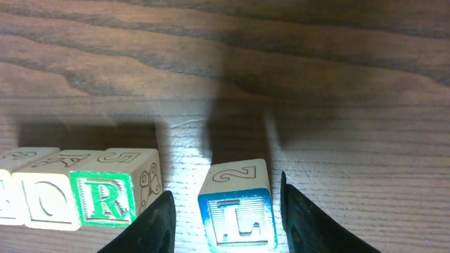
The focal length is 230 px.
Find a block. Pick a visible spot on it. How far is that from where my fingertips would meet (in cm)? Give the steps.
Where the fingertips would meet: at (222, 209), depth ≈ 9.5 cm
Block: at (235, 199), depth ≈ 9.1 cm
Forward = object depth - fingertip depth = 9.1 - 9.5 = -0.4 cm
Right of the fingertips ≈ 0.5 cm
Down from the fingertips ≈ -0.5 cm
Distance = √(forward² + right² + down²) = √((-0.4)² + 0.5² + (-0.5)²) = 0.8 cm
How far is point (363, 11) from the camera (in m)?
0.097
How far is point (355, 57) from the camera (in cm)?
10.2
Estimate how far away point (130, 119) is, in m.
0.123
